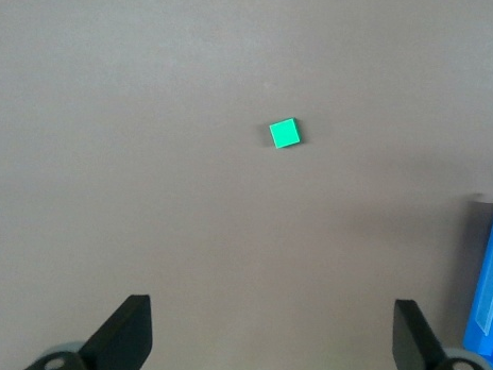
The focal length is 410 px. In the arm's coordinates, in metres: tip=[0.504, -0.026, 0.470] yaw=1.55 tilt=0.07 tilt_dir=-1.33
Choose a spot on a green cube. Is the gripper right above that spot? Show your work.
Green cube: pixel (285, 132)
Going straight down, the gripper lands at: (313, 177)
Error right in the image: about -0.036 m
Error up in the image: about 0.069 m
Image right, in the arm's axes = (cos(yaw), sin(yaw)) = (cos(1.55), sin(1.55)) = (0.021, 1.000)
Image up, in the arm's axes = (-sin(yaw), cos(yaw)) = (-1.000, 0.021)
Move = error right * image right + error up * image up = -0.036 * (0.021, 1.000) + 0.069 * (-1.000, 0.021) = (-0.070, -0.035) m
New position = tip + move = (0.504, -0.026) + (-0.070, -0.035) = (0.434, -0.061) m
Length of the move = sqrt((-0.070)^2 + (-0.035)^2) = 0.078 m
Lined up (within 0.02 m)? 0.078 >= 0.02, so no
